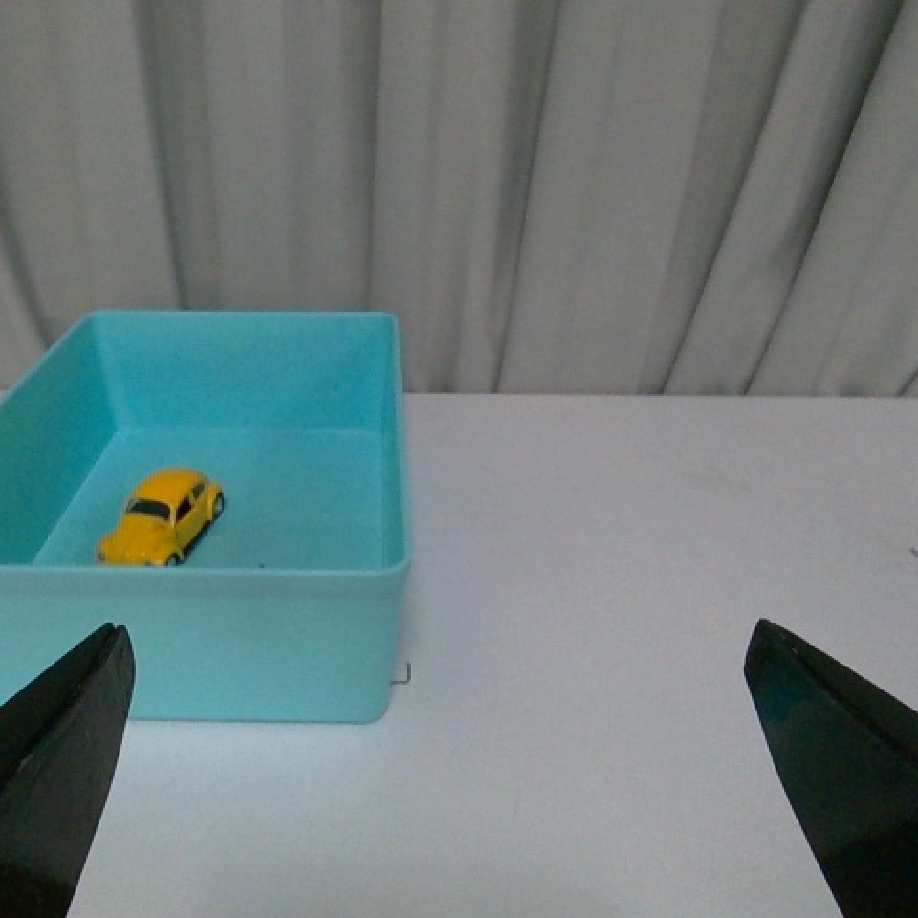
- the yellow beetle toy seen at (163, 519) left or right of hand: left
- side shift to align with the teal bin seen at (209, 653): left by 8 centimeters
- fingers to the teal bin seen at (209, 653) forward along the tool axis: 19 centimeters
- up-down alignment to the teal bin seen at (209, 653), tool frame: down by 18 centimeters
- the yellow beetle toy seen at (163, 519) axial distance ahead of gripper: 31 centimeters
